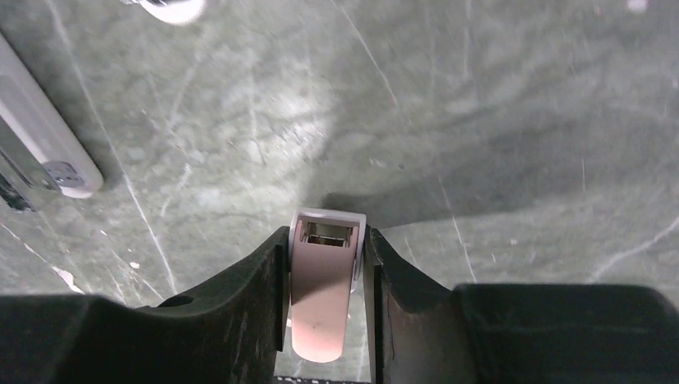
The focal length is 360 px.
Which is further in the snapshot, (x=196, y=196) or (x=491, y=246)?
(x=196, y=196)

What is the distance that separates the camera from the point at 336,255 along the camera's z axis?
13.0cm

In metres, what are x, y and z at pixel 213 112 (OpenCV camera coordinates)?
(-0.050, -0.031, 0.141)

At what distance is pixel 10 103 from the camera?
5.72 inches

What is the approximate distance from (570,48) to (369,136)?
6.6 cm

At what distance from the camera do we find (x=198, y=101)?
0.139 metres

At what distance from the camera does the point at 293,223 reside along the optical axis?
0.137m

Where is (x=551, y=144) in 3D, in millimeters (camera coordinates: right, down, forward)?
(69, -16, 115)

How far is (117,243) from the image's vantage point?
0.717 ft

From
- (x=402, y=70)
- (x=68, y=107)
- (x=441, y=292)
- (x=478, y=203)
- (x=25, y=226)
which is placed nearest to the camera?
(x=441, y=292)

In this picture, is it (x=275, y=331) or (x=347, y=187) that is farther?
(x=347, y=187)

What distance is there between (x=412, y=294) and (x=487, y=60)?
0.239 ft

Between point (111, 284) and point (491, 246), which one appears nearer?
point (491, 246)

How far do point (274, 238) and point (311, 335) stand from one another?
4.6 centimetres

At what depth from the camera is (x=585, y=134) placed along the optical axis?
4.36 inches

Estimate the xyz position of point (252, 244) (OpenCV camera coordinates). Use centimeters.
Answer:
(-4.5, 2.7, 18.6)

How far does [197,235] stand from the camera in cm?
19.3

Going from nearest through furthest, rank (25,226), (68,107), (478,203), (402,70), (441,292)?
(441,292)
(402,70)
(478,203)
(68,107)
(25,226)

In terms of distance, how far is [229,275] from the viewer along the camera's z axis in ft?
0.313

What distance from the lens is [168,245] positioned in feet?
0.675

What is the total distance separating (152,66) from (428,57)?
0.101 m

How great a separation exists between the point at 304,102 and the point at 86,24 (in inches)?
3.34

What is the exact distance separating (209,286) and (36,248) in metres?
0.242
